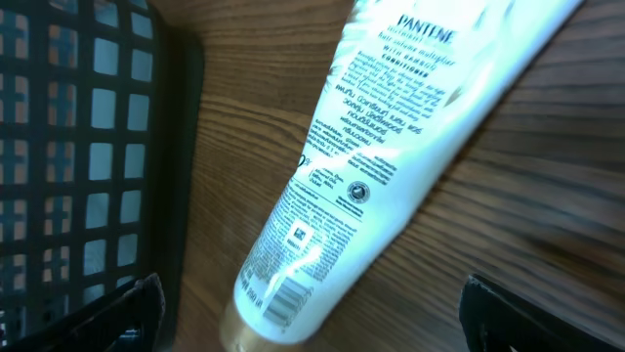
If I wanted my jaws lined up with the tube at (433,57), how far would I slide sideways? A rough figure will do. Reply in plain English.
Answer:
Centering the tool tip on the tube at (433,57) calls for a sideways translation of 0.04 m right.
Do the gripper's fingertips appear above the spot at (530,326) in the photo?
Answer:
Yes.
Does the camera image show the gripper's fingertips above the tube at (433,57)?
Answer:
No.
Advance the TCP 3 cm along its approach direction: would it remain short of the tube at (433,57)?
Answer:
Yes
